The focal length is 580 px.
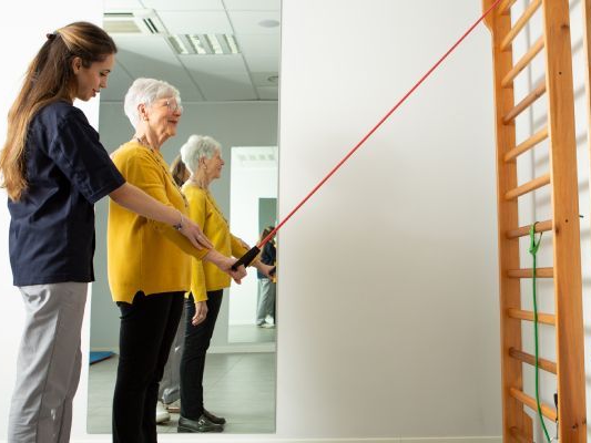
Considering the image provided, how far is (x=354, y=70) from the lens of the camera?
2574 mm

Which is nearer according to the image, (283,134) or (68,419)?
(68,419)

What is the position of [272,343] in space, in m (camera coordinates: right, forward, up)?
(-0.10, 2.49, -0.52)

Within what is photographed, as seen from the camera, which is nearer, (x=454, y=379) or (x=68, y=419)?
(x=68, y=419)

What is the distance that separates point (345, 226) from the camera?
253cm

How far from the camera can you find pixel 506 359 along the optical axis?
85.6 inches

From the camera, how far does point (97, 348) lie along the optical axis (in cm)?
253

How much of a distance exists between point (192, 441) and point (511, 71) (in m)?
1.96

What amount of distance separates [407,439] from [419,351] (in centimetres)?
37

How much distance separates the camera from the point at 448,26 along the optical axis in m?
2.57

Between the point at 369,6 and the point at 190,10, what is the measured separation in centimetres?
81

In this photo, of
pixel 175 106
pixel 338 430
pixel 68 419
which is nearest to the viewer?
pixel 68 419

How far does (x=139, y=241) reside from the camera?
5.91 feet

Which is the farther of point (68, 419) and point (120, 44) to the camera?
point (120, 44)

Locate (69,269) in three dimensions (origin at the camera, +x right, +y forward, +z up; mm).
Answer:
(-545, 1409, -116)

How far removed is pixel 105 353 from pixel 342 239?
1122 millimetres

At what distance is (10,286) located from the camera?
2542 mm

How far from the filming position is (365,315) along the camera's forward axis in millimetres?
2501

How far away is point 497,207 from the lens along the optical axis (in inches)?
92.0

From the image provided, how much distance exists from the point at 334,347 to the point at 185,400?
668 millimetres

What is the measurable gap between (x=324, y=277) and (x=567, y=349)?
108 centimetres

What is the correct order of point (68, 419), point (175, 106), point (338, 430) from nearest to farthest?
point (68, 419), point (175, 106), point (338, 430)

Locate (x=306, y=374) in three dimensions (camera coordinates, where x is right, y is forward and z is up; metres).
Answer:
(0.05, 2.48, -0.65)
